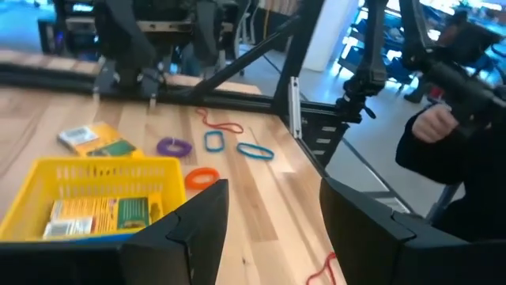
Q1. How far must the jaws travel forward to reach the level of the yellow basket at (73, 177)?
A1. 17.3 cm.

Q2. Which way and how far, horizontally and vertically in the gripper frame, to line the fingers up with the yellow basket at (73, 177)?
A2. 22.7 cm left, 8.5 cm down.

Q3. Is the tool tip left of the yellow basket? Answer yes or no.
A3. No.

